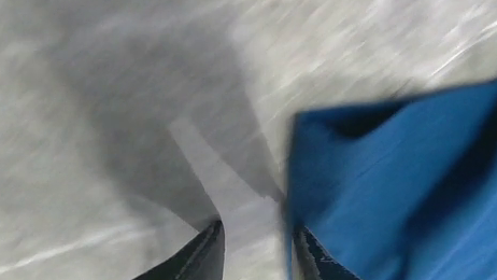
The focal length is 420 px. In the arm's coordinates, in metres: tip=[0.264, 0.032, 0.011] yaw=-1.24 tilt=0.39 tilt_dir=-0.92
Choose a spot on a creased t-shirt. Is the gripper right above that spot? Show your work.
Creased t-shirt: pixel (466, 200)
Going straight down, the gripper lands at: (251, 221)
Error right in the picture ≈ 0.080 m
Error up in the picture ≈ 0.001 m
Picture right, in the arm's axes = (cos(yaw), sin(yaw)) = (cos(-1.24), sin(-1.24)) = (0.325, -0.946)
Picture up, in the arm's axes = (-sin(yaw), cos(yaw)) = (0.946, 0.325)
Move = error right × picture right + error up × picture up = 0.080 × (0.325, -0.946) + 0.001 × (0.946, 0.325) = (0.027, -0.075) m
Target = tip + move = (0.264, 0.032) + (0.027, -0.075) = (0.291, -0.043) m
Distance to move = √(0.027² + (-0.075)²) = 0.080 m
Lined up (within 0.02 m)? 0.080 ≥ 0.02, so no
